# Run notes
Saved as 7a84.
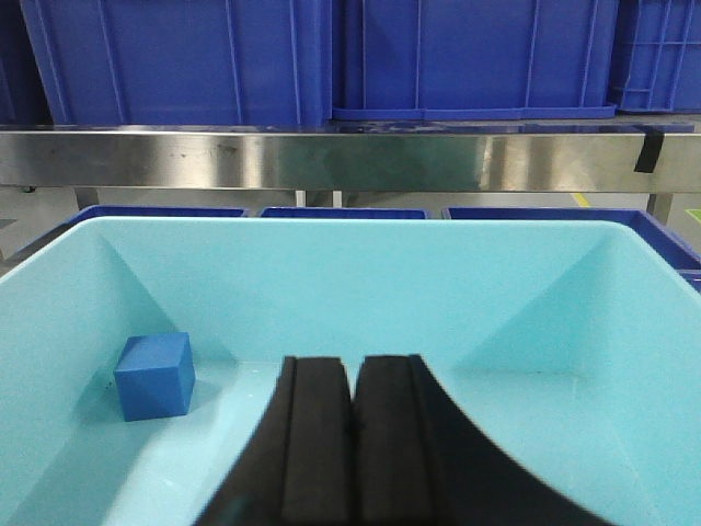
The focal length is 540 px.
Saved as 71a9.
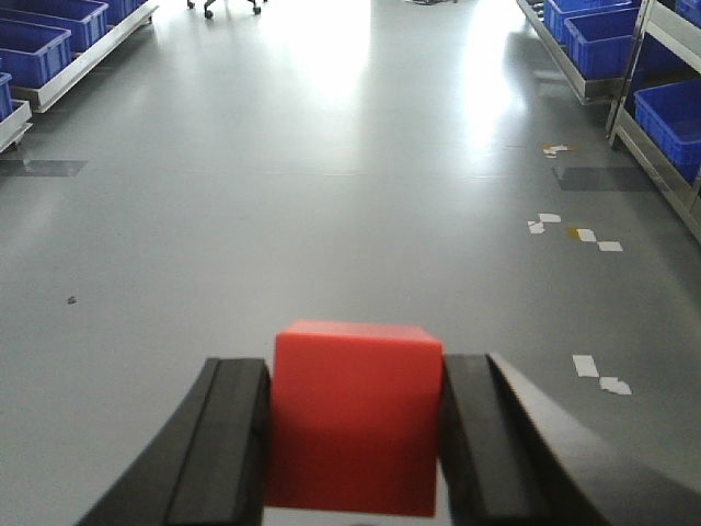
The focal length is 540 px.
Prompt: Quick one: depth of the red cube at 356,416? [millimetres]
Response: 105mm.

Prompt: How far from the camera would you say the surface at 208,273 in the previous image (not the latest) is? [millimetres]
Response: 339mm.

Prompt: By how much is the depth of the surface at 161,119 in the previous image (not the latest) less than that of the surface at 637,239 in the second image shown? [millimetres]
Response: 1152mm.

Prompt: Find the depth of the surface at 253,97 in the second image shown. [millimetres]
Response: 2789mm.

